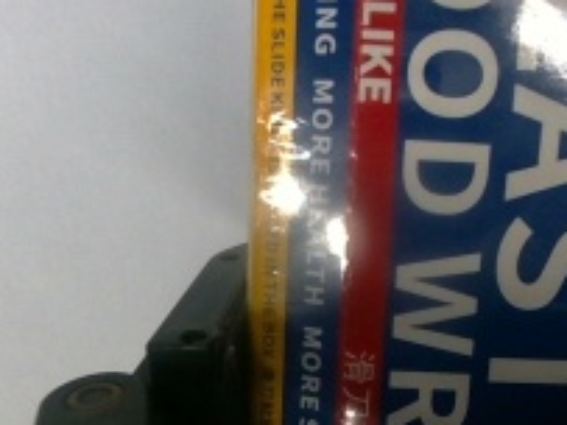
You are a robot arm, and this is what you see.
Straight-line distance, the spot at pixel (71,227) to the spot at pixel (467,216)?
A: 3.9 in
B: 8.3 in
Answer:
A
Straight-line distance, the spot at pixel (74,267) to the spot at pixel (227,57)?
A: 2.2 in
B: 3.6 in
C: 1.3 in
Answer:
A
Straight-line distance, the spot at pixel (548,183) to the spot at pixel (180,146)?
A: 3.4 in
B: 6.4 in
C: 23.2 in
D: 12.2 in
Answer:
A
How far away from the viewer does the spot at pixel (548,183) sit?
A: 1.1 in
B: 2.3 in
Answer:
B
